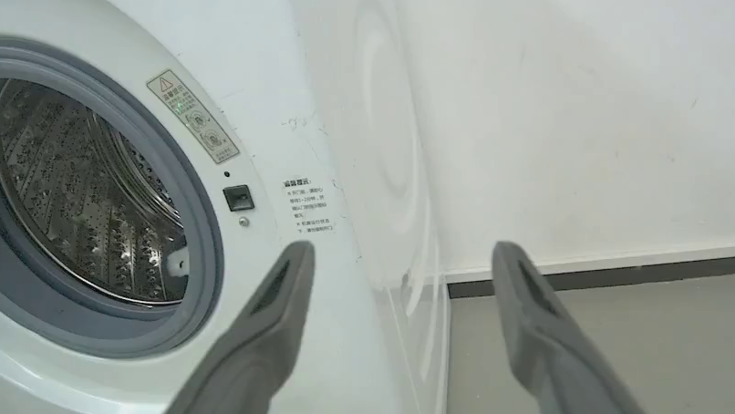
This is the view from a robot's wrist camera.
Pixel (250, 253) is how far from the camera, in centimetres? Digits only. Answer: 41.9
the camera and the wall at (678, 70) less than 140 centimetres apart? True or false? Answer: true
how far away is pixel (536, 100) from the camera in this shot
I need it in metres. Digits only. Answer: 0.788
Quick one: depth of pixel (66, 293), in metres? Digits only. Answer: 0.580
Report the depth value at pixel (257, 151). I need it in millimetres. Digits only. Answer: 351
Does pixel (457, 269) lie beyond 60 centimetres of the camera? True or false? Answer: true
